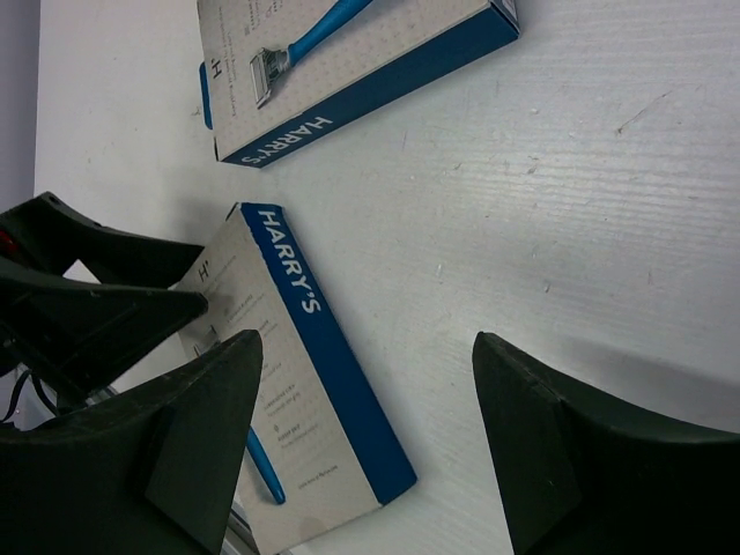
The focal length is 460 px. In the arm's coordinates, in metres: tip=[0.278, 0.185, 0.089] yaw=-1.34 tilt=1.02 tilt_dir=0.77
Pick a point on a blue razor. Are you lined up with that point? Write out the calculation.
Blue razor: at (271, 64)
Spot straight below the gripper: (479, 309)
Error right in the image ≈ -0.109 m
Error up in the image ≈ 0.131 m
Image right, in the arm's axes = (cos(yaw), sin(yaw)) = (cos(-1.34), sin(-1.34)) = (0.229, -0.973)
Image up, in the arm's axes = (-sin(yaw), cos(yaw)) = (0.973, 0.229)
Move = error right × image right + error up × image up = -0.109 × (0.229, -0.973) + 0.131 × (0.973, 0.229) = (0.103, 0.136) m
Goal = tip + move = (0.278, 0.185) + (0.103, 0.136) = (0.381, 0.321) m
Distance to move = √(0.103² + 0.136²) = 0.171 m
Lined up (within 0.02 m)? 0.171 ≥ 0.02, so no
